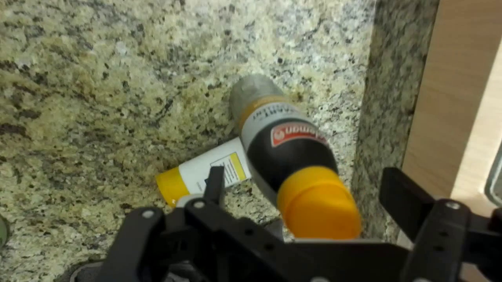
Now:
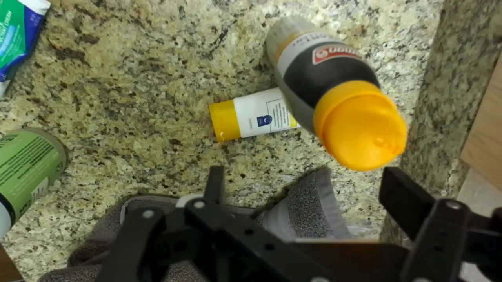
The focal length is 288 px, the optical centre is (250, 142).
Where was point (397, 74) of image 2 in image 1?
[334, 132]
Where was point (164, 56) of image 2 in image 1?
[110, 127]
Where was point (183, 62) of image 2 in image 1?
[130, 131]
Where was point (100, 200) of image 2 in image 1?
[47, 270]
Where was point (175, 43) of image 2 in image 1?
[121, 114]
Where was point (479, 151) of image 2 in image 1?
hidden
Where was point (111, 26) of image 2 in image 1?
[53, 101]
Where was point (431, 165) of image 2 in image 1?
[371, 215]
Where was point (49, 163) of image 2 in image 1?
out of view
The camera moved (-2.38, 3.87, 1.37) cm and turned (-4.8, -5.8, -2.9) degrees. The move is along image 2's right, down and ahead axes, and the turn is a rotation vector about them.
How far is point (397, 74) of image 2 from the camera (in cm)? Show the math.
Match in image 1: (334, 132)
Lens distortion: small
Without the rotation = (334, 132) rotated by (4.8, 5.8, 2.9) degrees = (368, 112)
Disparity in y = 112 - 74 = 38 px
Pixels from centre = 112 - 142 = -30 px
Depth = (focal length * move down - pixels from centre * move ahead) / disparity = (288 * 3.87 - (-30) * 1.37) / 38 = (1114.56 - (-41.1)) / 38 = 1155.66 / 38 = 30.4 cm
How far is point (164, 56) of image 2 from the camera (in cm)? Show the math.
Match in image 1: (110, 127)
Lens distortion: small
Without the rotation = (110, 127) rotated by (4.8, 5.8, 2.9) degrees = (145, 98)
Disparity in y = 98 - 56 = 42 px
Pixels from centre = 98 - 142 = -44 px
Depth = (focal length * move down - pixels from centre * move ahead) / disparity = (288 * 3.87 - (-44) * 1.37) / 42 = (1114.56 - (-60.28)) / 42 = 1174.84 / 42 = 28.0 cm
